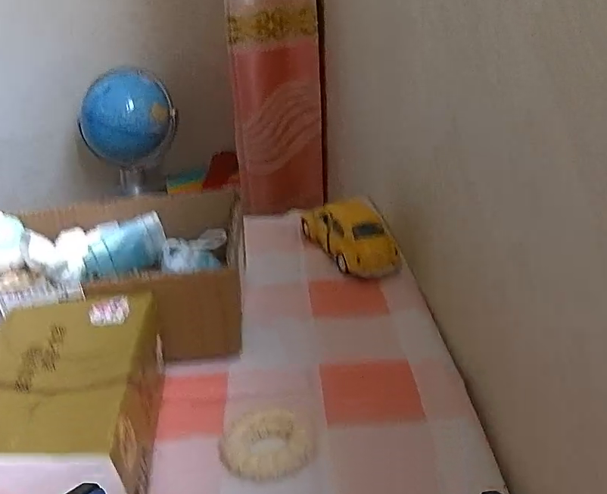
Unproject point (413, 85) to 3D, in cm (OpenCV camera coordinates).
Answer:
(8.4, -12.7, 42.2)

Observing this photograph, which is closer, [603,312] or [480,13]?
[603,312]

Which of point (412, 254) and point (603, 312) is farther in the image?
point (412, 254)

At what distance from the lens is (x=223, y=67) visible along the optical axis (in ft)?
4.17

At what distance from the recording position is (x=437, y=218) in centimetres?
38.7

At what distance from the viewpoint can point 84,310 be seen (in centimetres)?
29.9

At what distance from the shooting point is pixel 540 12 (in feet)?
0.70

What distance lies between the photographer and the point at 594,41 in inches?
6.98

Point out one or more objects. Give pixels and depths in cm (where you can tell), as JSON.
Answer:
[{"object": "yellow toy car", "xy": [354, 236], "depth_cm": 44.4}, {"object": "cream scrunchie ring", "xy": [267, 442]}]

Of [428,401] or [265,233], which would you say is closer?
[428,401]

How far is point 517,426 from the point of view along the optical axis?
0.828 feet

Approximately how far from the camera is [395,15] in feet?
1.47

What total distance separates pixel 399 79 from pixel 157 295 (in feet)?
0.90

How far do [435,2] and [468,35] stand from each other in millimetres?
64

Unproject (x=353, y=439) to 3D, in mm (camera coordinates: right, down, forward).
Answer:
(26, 100, 283)

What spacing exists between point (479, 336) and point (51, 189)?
128.0 centimetres

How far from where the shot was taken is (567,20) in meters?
0.19

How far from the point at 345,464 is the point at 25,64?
1.29 m
